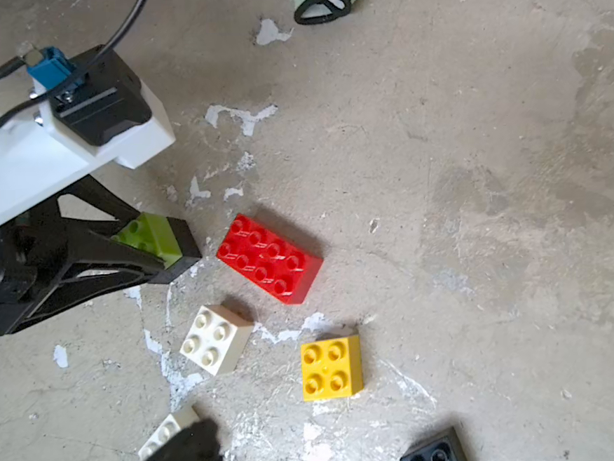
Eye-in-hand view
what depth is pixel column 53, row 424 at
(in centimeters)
41.8 centimeters or so.
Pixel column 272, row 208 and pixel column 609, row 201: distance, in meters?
About 0.230 meters apart.
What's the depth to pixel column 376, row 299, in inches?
Maybe 12.4 inches.
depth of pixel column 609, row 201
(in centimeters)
25.3 centimeters, roughly.
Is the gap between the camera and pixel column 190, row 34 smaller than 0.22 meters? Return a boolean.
False
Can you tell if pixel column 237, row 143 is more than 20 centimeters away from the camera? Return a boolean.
True
